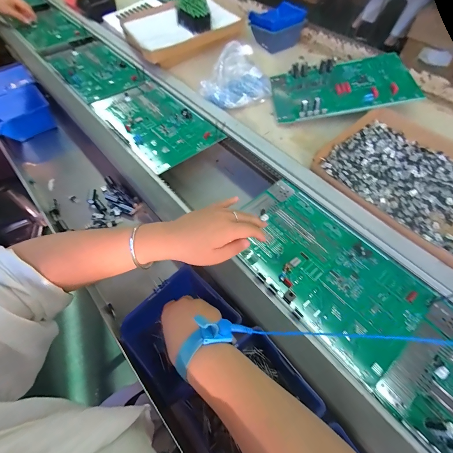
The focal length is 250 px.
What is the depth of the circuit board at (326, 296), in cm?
39.6
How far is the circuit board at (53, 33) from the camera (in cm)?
89.0
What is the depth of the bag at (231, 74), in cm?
59.2
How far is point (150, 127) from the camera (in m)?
0.58
